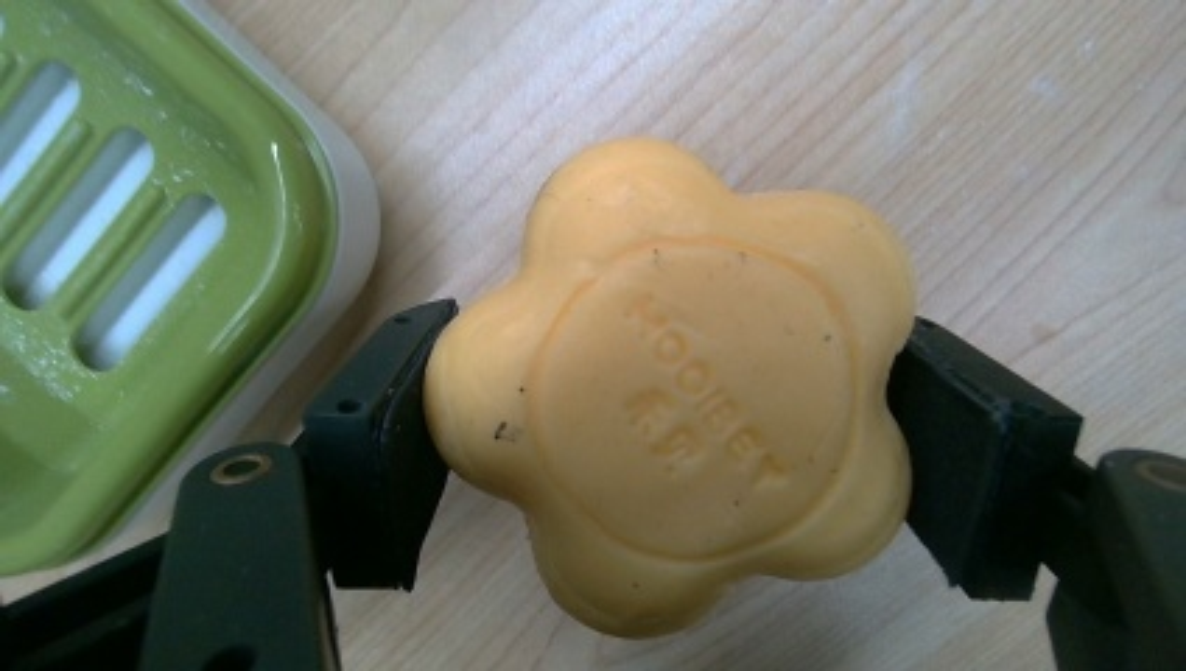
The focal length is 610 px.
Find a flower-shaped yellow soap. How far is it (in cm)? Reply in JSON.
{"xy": [655, 384], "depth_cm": 6.8}
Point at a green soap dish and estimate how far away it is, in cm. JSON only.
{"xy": [191, 202], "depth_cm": 11.5}
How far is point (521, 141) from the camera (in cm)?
11.8
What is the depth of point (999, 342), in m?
0.121
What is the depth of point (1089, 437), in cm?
12.3
